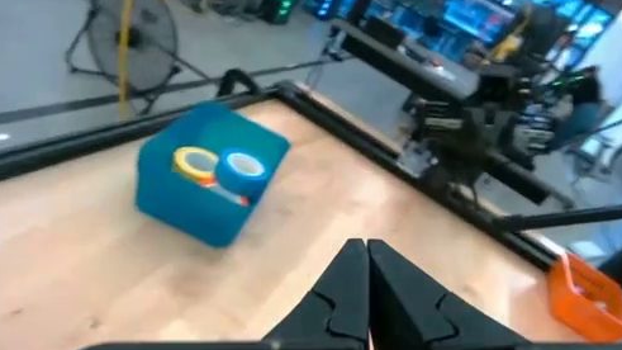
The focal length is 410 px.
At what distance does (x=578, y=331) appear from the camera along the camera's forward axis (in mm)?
607

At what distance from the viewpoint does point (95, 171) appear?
43.8 cm

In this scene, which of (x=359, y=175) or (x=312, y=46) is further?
(x=312, y=46)

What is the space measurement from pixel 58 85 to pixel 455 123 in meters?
2.122

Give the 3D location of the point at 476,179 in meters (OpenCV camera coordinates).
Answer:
(0.322, 0.009, 0.783)

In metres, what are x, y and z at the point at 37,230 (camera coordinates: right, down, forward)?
(-0.230, 0.047, 0.350)

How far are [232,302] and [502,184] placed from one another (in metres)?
0.870

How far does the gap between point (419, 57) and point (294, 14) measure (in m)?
4.423

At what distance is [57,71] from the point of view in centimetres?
218.4

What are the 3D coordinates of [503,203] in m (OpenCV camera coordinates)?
(0.426, 0.063, 0.888)

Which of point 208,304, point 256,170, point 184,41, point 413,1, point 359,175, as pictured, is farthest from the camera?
point 184,41

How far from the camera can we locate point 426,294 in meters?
0.073

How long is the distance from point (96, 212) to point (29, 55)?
229.8 cm

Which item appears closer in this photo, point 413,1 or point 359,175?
point 359,175

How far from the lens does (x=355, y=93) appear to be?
9.718 ft

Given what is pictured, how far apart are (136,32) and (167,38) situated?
0.511 ft

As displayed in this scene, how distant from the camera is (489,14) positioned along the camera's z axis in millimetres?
3800

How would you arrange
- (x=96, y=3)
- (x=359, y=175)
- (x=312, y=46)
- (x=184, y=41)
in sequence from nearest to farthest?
(x=359, y=175) → (x=96, y=3) → (x=184, y=41) → (x=312, y=46)

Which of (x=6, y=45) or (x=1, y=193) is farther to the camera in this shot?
(x=6, y=45)

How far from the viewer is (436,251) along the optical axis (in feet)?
2.017

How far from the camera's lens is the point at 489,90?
58.5 centimetres

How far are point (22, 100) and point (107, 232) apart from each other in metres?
1.881

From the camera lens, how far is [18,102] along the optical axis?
6.043 ft
